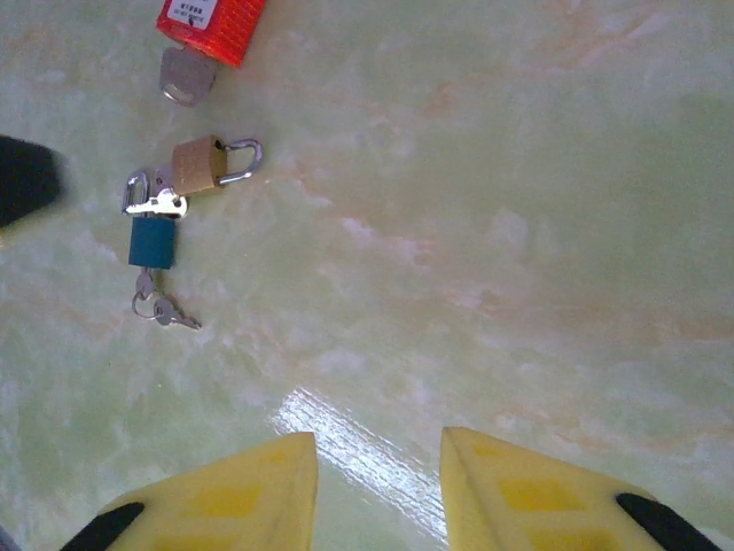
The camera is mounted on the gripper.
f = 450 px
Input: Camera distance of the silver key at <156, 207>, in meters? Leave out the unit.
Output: 0.222
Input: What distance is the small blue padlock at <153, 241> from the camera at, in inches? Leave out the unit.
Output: 8.5
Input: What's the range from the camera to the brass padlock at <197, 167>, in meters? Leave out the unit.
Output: 0.204
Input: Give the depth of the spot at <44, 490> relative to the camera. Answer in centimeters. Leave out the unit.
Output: 26.1
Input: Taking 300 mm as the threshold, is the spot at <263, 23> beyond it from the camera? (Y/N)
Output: N
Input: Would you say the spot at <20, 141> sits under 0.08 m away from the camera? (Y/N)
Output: N
